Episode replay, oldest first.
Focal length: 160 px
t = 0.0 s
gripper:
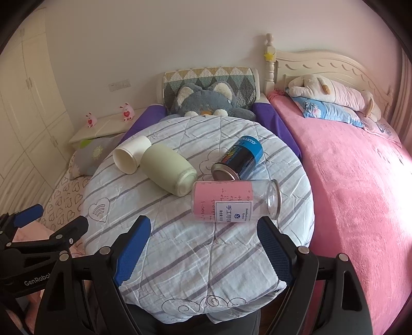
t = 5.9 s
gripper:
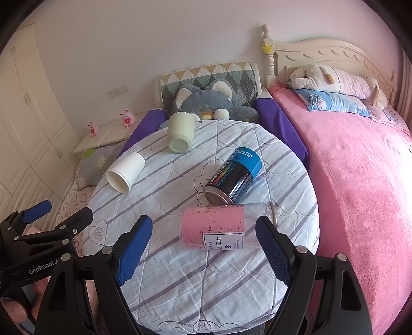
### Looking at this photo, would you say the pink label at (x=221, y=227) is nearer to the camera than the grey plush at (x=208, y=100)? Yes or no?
yes

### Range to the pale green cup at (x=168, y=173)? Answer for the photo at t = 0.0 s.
Roughly 280 mm.

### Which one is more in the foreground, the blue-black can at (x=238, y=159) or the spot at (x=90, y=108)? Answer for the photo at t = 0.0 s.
The blue-black can at (x=238, y=159) sits closer.

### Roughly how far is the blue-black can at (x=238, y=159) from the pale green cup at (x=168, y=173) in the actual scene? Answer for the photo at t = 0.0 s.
About 127 mm apart.

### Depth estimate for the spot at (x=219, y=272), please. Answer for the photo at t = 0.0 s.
The depth is 201 mm.

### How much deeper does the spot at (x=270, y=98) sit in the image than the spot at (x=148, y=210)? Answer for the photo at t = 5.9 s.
556 mm more distance.

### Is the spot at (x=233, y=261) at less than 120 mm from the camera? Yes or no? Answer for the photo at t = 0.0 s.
no

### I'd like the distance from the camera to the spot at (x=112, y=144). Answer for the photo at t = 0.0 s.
Its depth is about 1015 mm.

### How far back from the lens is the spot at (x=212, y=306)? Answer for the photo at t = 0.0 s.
I'd estimate 171 mm.

